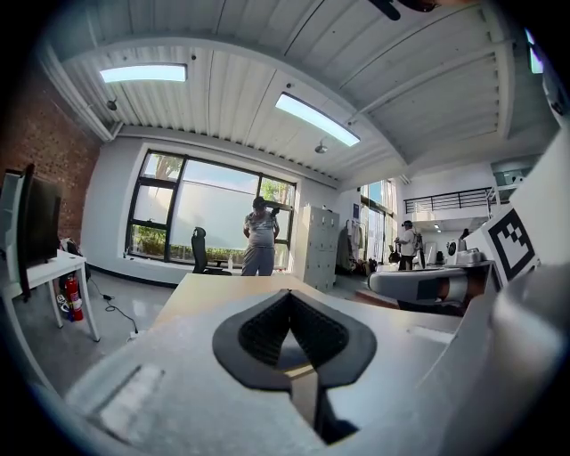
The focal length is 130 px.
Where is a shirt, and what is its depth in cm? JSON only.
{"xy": [260, 228], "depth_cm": 183.6}
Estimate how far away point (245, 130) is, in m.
1.99
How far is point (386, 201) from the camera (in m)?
5.73
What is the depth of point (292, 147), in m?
2.39
